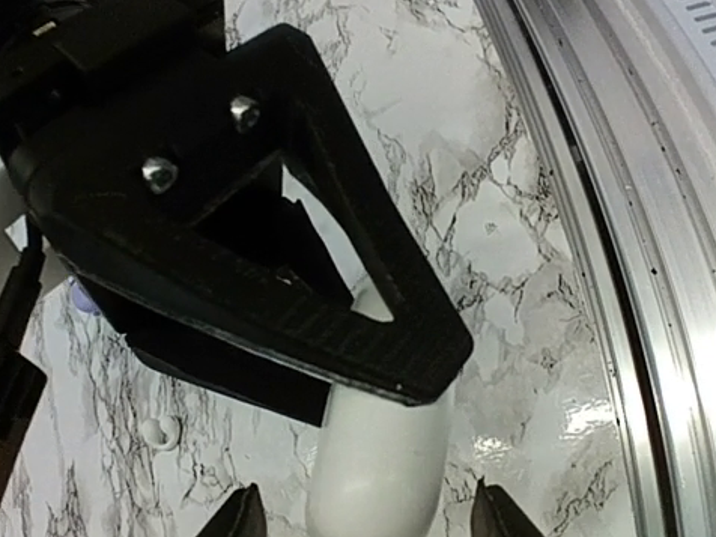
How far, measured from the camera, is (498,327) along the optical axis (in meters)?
0.236

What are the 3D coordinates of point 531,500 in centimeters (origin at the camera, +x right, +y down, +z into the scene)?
(7.6, 10.3, 20.1)

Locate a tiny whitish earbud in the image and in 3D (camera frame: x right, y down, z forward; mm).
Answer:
(161,430), at (-129, 107, 306)

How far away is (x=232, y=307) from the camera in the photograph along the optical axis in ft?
0.269

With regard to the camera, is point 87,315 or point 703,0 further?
point 87,315

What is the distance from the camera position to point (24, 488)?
0.368 metres

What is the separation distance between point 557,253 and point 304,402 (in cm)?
15.8

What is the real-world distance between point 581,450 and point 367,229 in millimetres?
167

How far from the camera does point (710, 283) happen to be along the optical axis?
0.194 m

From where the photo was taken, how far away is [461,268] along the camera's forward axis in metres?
0.255

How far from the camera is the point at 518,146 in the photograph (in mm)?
262

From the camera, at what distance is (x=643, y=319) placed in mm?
205

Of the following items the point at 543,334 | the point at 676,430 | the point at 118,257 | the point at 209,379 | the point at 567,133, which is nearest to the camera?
the point at 118,257

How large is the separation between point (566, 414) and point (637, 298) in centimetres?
6.2

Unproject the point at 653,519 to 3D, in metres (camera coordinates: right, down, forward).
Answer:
(0.125, 0.108, 0.173)

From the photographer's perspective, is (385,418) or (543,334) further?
(543,334)

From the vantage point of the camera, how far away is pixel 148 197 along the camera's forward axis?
8.3 cm
